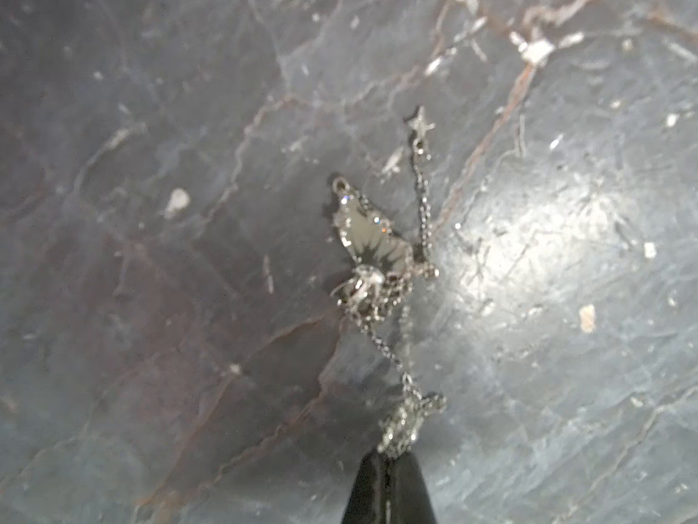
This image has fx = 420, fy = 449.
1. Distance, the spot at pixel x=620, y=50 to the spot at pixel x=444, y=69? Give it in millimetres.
34
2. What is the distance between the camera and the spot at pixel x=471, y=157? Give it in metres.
0.080
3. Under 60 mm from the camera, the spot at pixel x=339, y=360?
No.
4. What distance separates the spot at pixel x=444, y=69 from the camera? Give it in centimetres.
7.5
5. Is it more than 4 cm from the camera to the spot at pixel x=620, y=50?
Yes.
